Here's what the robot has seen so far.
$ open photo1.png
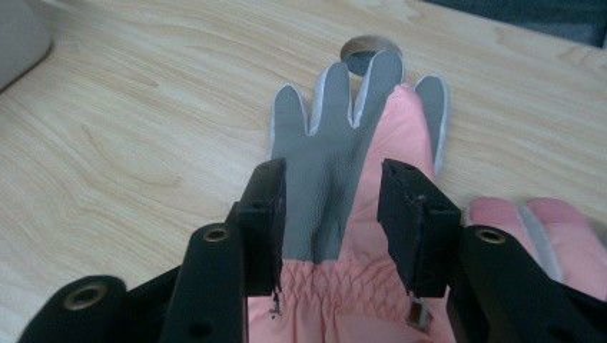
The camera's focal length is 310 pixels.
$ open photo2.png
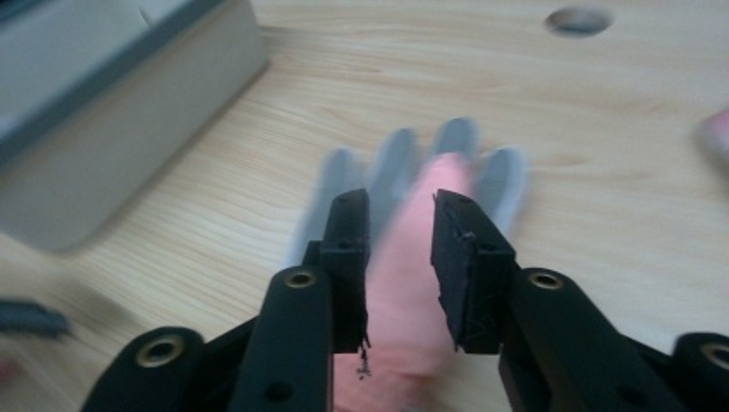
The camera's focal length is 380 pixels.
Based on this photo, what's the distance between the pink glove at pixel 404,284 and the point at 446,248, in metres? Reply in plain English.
That's roughly 0.06 m.
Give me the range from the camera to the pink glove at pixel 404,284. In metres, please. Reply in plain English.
Roughly 0.15 m.
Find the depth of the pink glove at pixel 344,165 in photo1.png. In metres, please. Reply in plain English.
Close to 0.17 m.
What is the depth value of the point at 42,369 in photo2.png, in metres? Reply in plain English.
It's roughly 0.20 m from the lens.
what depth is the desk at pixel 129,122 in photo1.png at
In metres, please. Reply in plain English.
Approximately 0.23 m.
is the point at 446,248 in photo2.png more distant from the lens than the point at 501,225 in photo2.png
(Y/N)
N
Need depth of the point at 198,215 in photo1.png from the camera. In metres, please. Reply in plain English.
That's 0.20 m.
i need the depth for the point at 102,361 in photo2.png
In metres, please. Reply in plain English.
Depth: 0.20 m.
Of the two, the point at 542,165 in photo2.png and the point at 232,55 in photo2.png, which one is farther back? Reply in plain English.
I'd go with the point at 232,55 in photo2.png.
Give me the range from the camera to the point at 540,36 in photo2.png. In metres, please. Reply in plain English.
Its depth is about 0.32 m.
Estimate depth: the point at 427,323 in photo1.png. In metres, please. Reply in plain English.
0.10 m or so.
